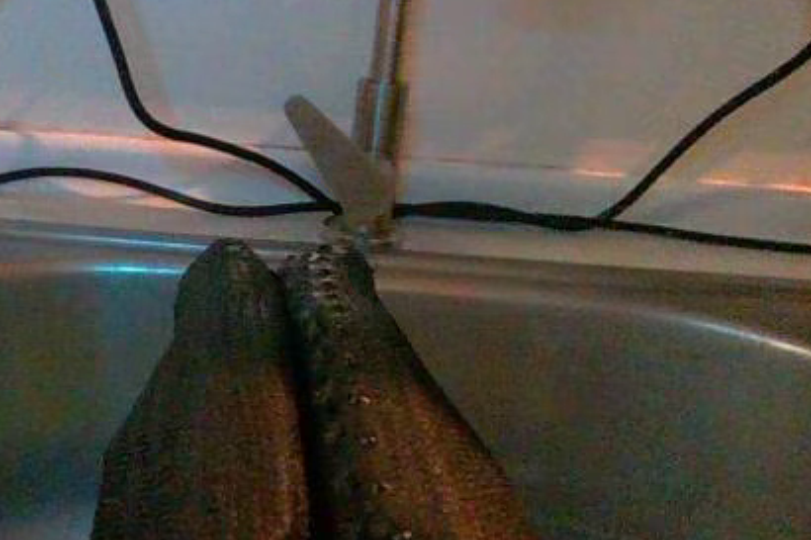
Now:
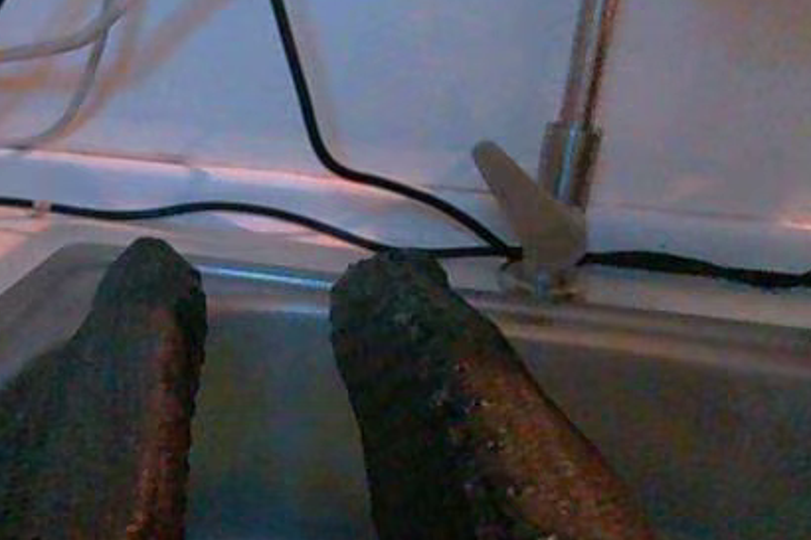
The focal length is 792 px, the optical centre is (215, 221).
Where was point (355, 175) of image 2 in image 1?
[178, 134]
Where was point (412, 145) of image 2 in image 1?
[235, 104]
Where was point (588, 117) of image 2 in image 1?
[394, 72]
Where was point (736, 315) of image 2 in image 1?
[532, 255]
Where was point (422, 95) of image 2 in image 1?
[242, 55]
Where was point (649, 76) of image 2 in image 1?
[453, 33]
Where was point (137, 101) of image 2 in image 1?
out of view
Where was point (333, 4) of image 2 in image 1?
out of view
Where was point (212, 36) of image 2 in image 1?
out of view
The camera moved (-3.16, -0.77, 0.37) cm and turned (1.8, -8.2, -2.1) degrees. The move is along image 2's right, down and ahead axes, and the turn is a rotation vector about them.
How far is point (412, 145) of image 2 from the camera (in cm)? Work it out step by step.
Same point in image 1: (235, 104)
Lens distortion: small
Corrected for the turn = (235, 104) rotated by (-1.8, 8.2, 2.1) degrees = (353, 131)
Disparity in x = 353 - 412 = -59 px
Pixels from centre = 353 - 215 = 138 px
Depth = (focal length * move right - pixels from centre * move ahead) / disparity = (792 * (-3.16) - 138 * 0.37) / (-59) = (-2502.72 - 51.06) / (-59) = -2553.78 / (-59) = 43.3 cm
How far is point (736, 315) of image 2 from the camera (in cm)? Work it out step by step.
Same point in image 1: (532, 255)
Lens distortion: too large to triangulate
Depth by eye ≈ 37.3 cm
